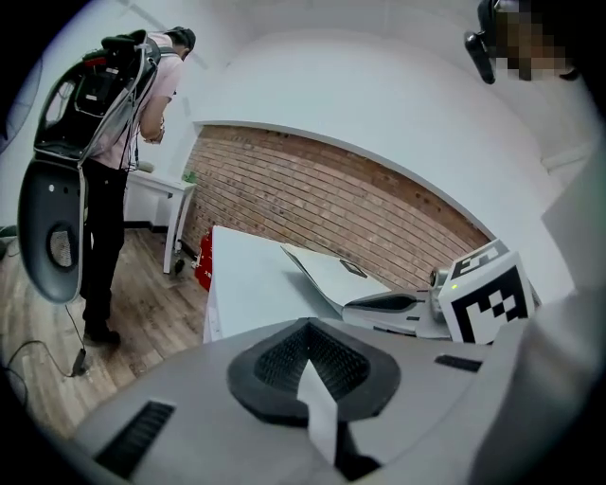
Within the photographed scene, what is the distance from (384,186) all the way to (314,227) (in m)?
0.56

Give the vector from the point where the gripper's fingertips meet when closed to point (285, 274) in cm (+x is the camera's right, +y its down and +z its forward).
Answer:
(-5.8, 2.5, 25.1)

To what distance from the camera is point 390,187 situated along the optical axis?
2.761 feet

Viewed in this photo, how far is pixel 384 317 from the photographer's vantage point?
124 mm

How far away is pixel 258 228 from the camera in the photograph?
3.594 ft

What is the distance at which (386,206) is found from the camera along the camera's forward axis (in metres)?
0.86

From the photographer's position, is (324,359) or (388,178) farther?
(388,178)

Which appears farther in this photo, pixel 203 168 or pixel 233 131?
pixel 203 168

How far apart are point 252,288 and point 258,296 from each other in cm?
2.1

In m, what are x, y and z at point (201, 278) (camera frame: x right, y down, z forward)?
(-0.958, 0.324, 1.131)

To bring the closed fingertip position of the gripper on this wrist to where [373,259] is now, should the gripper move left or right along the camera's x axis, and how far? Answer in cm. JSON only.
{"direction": "right", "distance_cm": 45.2}

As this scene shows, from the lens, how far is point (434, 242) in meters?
0.79

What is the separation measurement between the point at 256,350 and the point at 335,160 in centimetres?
110.1

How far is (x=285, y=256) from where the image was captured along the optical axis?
19.10 inches

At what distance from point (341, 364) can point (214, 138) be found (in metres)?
1.92

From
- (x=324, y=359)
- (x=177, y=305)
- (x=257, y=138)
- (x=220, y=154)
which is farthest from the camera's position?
(x=220, y=154)

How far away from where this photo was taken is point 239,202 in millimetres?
1127

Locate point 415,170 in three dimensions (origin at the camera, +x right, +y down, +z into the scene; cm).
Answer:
(66.2, -44.6, 67.6)

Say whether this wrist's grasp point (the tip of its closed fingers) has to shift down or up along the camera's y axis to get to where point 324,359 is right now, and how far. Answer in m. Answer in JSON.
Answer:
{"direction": "down", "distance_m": 0.028}

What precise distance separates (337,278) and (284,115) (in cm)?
116.3

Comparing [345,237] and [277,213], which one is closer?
[345,237]

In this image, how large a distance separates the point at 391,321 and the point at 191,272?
1.61 m

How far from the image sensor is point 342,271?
62.2 cm

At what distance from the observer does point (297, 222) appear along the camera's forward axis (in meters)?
1.01

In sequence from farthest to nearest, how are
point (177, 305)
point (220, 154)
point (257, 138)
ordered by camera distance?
point (220, 154) → point (257, 138) → point (177, 305)

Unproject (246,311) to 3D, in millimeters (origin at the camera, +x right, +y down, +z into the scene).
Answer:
(-85, 98, 189)

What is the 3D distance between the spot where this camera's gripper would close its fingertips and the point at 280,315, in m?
0.13
